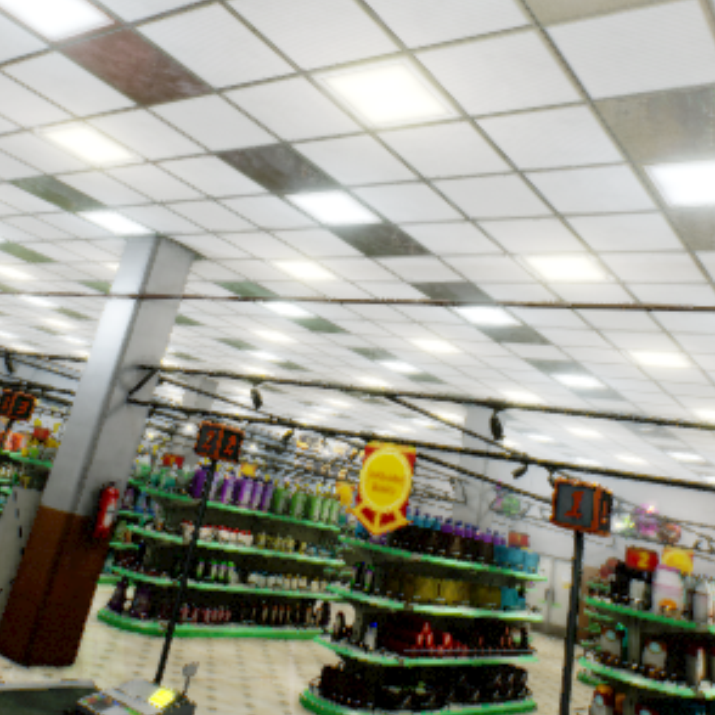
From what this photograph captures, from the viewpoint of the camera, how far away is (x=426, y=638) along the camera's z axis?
35.6 feet

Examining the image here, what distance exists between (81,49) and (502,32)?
3.21 m

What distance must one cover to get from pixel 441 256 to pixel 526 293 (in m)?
1.31

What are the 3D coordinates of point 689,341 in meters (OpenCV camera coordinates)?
(4.11, -0.28, 9.85)

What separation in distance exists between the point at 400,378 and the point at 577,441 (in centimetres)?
605

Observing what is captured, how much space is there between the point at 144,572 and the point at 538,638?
1599 cm

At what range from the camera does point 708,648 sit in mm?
9470

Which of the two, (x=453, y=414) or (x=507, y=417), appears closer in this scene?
(x=507, y=417)

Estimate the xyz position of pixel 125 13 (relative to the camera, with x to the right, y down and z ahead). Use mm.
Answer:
(-1583, -2341, 4910)

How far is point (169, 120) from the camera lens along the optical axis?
21.2 feet

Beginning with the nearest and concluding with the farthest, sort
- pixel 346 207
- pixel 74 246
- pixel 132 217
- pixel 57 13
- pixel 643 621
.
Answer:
pixel 57 13 < pixel 346 207 < pixel 643 621 < pixel 132 217 < pixel 74 246

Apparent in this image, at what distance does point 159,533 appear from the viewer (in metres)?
12.6

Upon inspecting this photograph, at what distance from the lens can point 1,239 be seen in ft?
39.4

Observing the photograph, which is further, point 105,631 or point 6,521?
point 105,631

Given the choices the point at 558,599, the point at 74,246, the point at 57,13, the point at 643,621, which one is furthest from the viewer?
the point at 558,599

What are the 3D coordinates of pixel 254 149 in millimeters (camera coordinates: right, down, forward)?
(-926, -1882, 6719)

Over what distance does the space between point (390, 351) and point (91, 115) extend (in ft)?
27.5

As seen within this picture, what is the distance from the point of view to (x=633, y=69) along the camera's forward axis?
4.46m

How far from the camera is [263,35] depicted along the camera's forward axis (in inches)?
191

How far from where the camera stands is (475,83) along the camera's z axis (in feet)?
16.3

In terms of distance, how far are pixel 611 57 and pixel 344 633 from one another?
8.65 metres

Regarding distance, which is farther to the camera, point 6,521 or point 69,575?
point 6,521

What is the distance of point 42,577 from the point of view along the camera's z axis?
9395 mm
